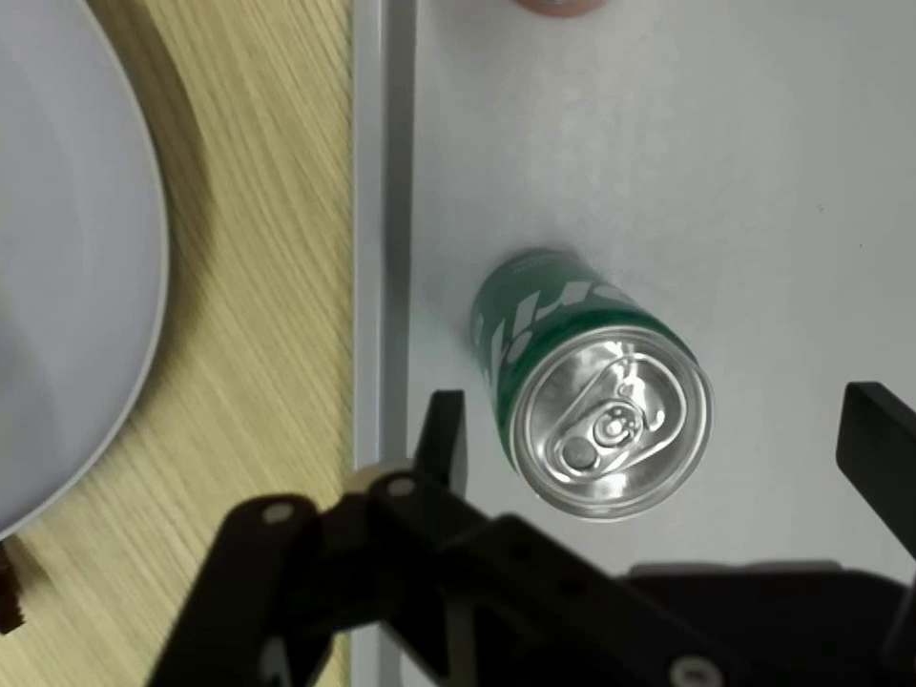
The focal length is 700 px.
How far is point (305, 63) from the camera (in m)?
0.244
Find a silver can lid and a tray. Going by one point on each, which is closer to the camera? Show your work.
Silver can lid: at (612, 416), depth ≈ 17.4 cm
Tray: at (819, 168), depth ≈ 28.1 cm
Depths: 17.4 < 28.1
Closer to the camera: silver can lid
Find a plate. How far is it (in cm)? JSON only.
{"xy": [34, 194], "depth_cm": 23.7}
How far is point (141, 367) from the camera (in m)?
0.252
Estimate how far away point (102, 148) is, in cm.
23.6
